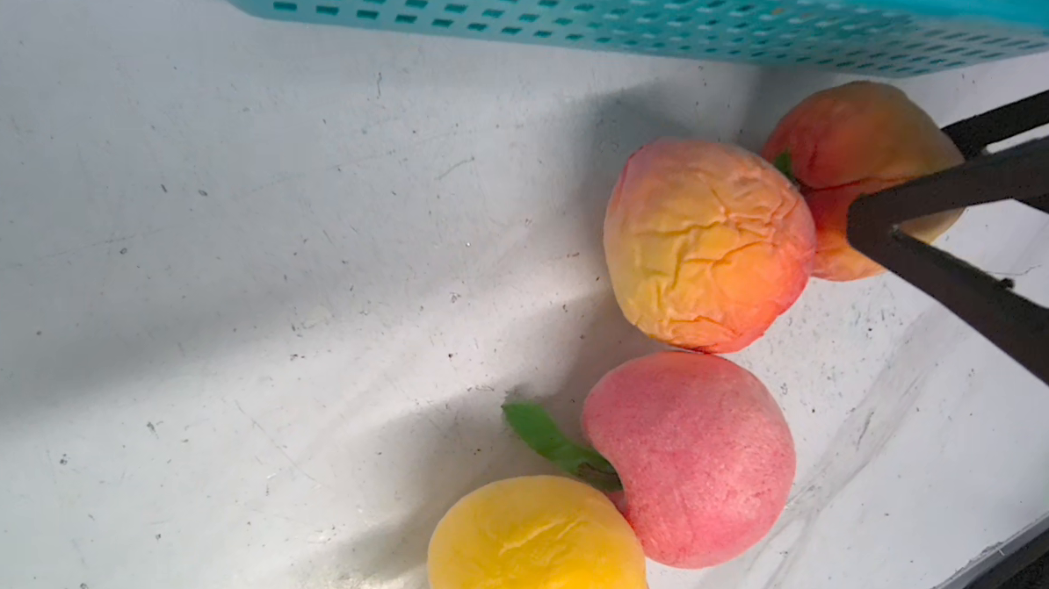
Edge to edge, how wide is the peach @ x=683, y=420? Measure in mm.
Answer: Roughly 57 millimetres.
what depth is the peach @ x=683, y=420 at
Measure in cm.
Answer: The depth is 18.2 centimetres.
